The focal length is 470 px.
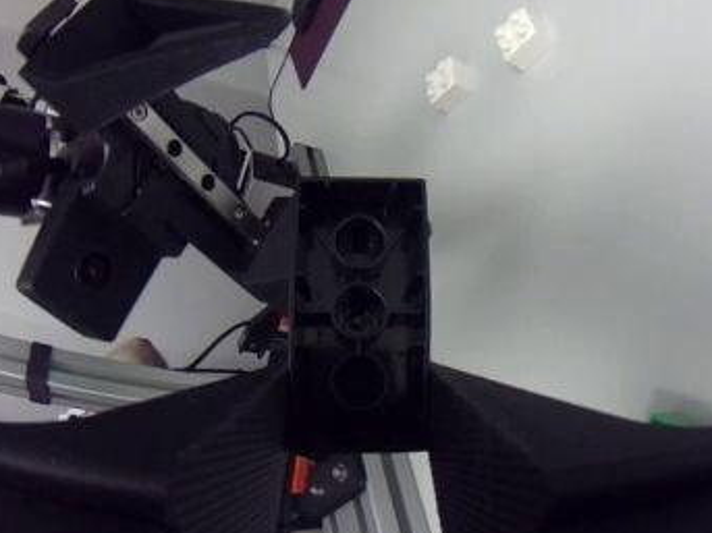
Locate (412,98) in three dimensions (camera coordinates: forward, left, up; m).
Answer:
(0.421, -0.052, 0.157)

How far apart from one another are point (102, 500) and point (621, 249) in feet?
0.76

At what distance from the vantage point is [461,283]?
311 mm

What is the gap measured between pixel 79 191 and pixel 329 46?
612 mm

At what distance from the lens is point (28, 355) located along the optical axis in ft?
0.83

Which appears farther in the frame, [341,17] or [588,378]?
[341,17]

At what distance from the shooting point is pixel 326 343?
111mm

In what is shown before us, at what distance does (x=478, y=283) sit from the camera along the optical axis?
0.976 feet

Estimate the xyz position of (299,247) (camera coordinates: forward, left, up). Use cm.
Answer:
(11.5, 1.4, 0.5)

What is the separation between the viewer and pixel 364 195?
0.12 m

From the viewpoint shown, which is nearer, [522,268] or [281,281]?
[281,281]

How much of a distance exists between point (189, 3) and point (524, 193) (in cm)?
22.4

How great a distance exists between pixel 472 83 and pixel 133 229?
279 mm

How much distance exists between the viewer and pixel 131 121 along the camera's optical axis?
0.485 feet

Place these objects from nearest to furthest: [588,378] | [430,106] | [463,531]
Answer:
[463,531] < [588,378] < [430,106]

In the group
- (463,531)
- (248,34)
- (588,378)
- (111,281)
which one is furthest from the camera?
(588,378)

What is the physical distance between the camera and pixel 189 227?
176mm

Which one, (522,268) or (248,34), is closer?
(248,34)

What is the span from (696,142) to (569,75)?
10.3 cm

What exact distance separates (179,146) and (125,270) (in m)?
0.05

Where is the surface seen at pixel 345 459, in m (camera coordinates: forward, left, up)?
(0.312, 0.008, -0.135)

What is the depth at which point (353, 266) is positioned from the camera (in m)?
0.11

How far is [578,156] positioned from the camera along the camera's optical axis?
0.24 m
